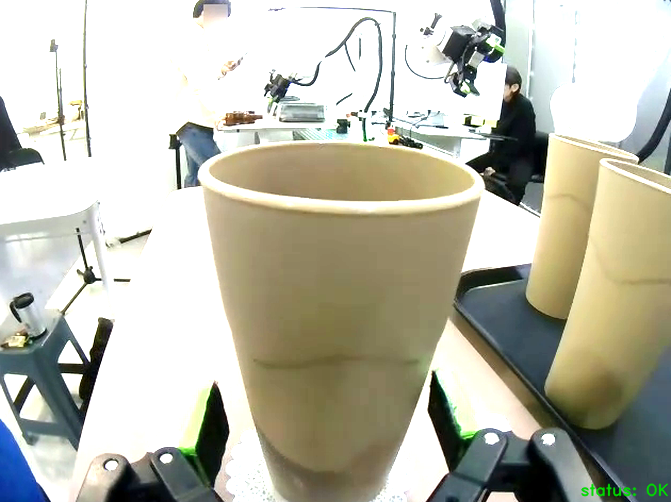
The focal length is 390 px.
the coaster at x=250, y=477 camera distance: 17.4 cm
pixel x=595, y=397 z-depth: 18.5 cm
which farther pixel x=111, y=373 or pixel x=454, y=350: pixel x=454, y=350
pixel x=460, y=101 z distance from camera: 210.2 cm
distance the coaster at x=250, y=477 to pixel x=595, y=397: 20.4 cm
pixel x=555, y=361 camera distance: 22.4 cm
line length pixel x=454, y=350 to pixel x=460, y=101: 216.2 cm
